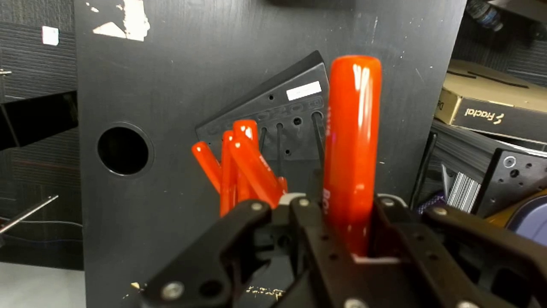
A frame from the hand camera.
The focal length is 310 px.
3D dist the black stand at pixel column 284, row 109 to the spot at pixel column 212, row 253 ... 0.320 meters
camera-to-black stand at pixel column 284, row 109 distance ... 0.402 meters
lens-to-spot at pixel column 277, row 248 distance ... 0.121 meters
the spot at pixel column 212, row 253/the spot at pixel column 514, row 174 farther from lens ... The spot at pixel column 514, row 174
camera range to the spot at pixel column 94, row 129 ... 0.444 meters
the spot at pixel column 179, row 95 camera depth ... 0.428 meters
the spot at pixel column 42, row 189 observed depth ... 1.289 meters
